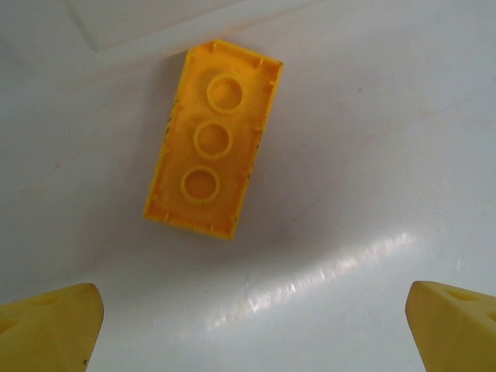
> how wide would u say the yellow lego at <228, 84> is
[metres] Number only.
0.031
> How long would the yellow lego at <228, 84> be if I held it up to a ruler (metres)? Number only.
0.063
